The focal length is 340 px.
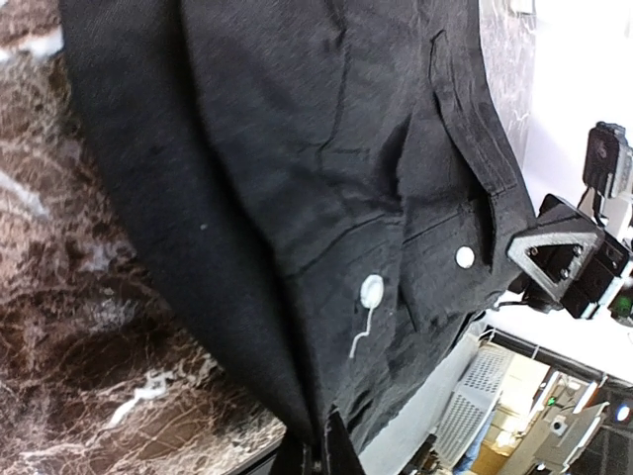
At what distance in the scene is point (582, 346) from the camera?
0.591m

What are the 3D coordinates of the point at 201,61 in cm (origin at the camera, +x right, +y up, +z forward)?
(-2.9, 4.8, 8.0)

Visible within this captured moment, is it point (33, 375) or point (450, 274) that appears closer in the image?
point (33, 375)

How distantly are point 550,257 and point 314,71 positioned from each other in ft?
0.757

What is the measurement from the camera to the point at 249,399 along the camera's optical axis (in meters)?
0.147

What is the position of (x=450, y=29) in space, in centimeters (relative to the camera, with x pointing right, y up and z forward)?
(9.4, 13.8, 18.1)

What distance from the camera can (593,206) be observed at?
0.200 m

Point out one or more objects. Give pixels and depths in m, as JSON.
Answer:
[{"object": "black cloth", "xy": [297, 198], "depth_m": 0.114}]

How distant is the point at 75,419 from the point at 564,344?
89.4 cm

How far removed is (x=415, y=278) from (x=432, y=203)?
4.3cm

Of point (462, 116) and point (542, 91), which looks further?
point (542, 91)

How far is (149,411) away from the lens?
105 millimetres

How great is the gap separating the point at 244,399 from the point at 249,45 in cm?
14.4

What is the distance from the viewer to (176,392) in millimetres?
112

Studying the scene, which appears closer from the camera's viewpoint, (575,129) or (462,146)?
(462,146)

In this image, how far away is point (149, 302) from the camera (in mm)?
96

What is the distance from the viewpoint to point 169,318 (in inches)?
4.04

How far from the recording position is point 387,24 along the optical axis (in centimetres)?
13.2
